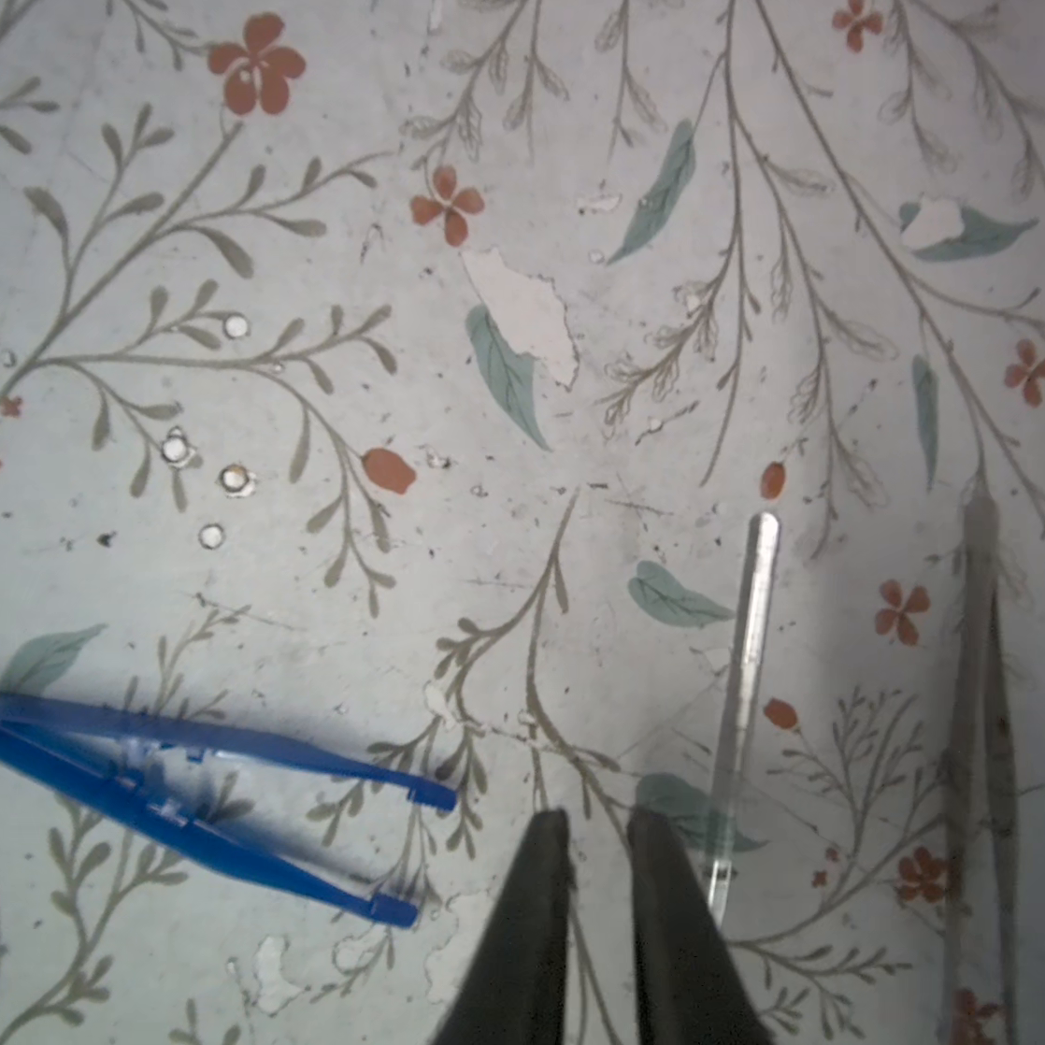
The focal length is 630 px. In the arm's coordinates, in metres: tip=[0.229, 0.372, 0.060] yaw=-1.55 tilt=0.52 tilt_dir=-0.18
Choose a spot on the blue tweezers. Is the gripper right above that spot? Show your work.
Blue tweezers: at (161, 730)
Going straight down, the gripper lands at: (573, 747)
Error right in the picture ≈ -0.083 m
Error up in the picture ≈ 0.008 m
Picture right, in the arm's axes = (cos(yaw), sin(yaw)) = (cos(-1.55), sin(-1.55)) = (0.021, -1.000)
Picture up, in the arm's axes = (-sin(yaw), cos(yaw)) = (1.000, 0.021)
Move = error right * picture right + error up * picture up = -0.083 * (0.021, -1.000) + 0.008 * (1.000, 0.021) = (0.006, 0.083) m
New position = tip + move = (0.229, 0.372) + (0.006, 0.083) = (0.235, 0.455) m
Distance to move = sqrt(0.006^2 + 0.083^2) = 0.083 m
Lined up (within 0.02 m)? 0.083 >= 0.02, so no
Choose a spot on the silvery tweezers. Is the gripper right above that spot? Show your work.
Silvery tweezers: at (965, 771)
Going straight down, the gripper lands at: (573, 747)
Error right in the picture ≈ 0.092 m
Error up in the picture ≈ -0.010 m
Picture right, in the arm's axes = (cos(yaw), sin(yaw)) = (cos(-1.55), sin(-1.55)) = (0.021, -1.000)
Picture up, in the arm's axes = (-sin(yaw), cos(yaw)) = (1.000, 0.021)
Move = error right * picture right + error up * picture up = 0.092 * (0.021, -1.000) + (-0.010) * (1.000, 0.021) = (-0.008, -0.092) m
New position = tip + move = (0.229, 0.372) + (-0.008, -0.092) = (0.221, 0.280) m
Distance to move = sqrt((-0.008)^2 + (-0.092)^2) = 0.092 m
Lined up (within 0.02 m)? 0.092 >= 0.02, so no
